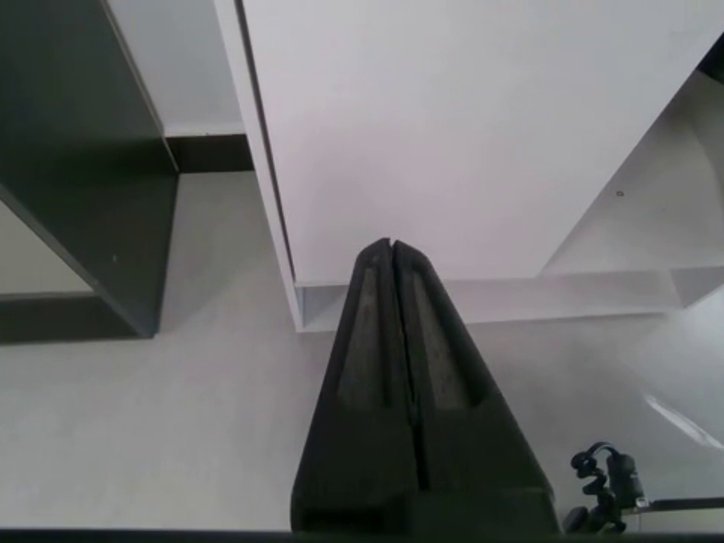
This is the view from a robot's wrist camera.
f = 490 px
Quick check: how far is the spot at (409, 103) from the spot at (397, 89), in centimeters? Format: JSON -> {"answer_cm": 1.0}
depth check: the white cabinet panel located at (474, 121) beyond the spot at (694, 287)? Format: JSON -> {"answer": false}
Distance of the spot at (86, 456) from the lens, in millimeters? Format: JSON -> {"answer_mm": 423}
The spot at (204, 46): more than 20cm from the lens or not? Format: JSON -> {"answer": true}
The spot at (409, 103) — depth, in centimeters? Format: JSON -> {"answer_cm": 23.9}
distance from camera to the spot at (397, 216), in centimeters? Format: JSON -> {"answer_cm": 31.7}
